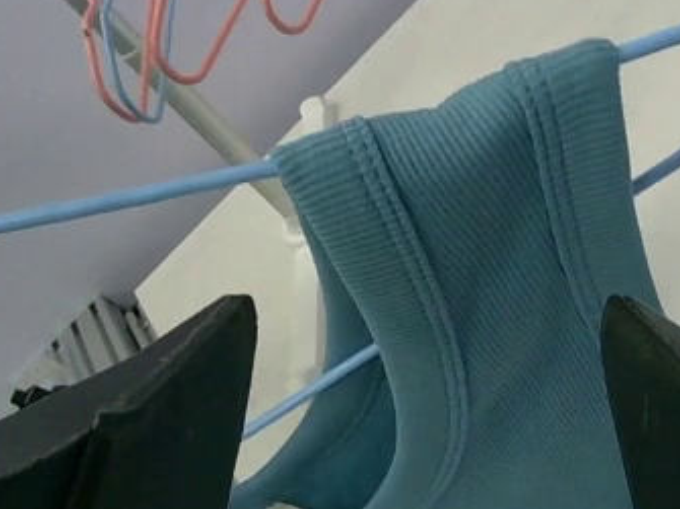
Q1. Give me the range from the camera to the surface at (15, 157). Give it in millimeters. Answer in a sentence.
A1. The distance from the camera to the surface at (15, 157) is 845 millimeters.

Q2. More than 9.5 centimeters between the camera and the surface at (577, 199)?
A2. yes

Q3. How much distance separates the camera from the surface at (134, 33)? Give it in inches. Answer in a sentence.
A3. Along the camera's viewing axis, the surface at (134, 33) is 24.0 inches out.

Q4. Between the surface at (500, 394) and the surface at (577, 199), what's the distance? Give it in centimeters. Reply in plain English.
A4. Straight-line distance, the surface at (500, 394) to the surface at (577, 199): 5.7 centimeters.

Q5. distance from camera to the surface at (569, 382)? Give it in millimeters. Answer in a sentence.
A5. The depth of the surface at (569, 382) is 194 millimeters.

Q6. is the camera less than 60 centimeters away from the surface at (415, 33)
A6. no

